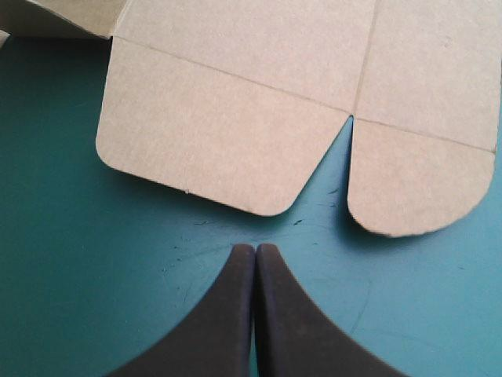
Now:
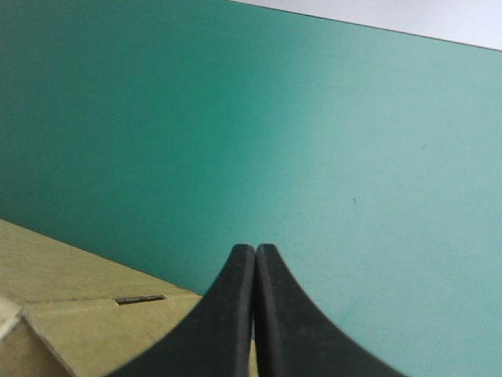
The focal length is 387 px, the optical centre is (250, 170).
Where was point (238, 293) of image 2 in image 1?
on the gripper
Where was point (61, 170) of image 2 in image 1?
out of view
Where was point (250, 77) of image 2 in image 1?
out of view
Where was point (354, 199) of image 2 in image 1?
out of view
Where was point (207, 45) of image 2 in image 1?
out of view
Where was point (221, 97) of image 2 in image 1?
out of view
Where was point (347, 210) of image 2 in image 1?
out of view
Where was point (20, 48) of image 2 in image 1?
out of view
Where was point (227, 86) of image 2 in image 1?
out of view
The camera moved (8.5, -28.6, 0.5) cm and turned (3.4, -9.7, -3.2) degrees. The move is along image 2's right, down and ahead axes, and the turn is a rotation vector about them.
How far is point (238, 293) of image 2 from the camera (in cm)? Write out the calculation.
In image 1: it moves with the camera, so can't triangulate
Depth ≈ 8.9 cm
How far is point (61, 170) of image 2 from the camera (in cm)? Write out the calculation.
In image 1: out of view, so can't triangulate
Depth ≈ 42.8 cm
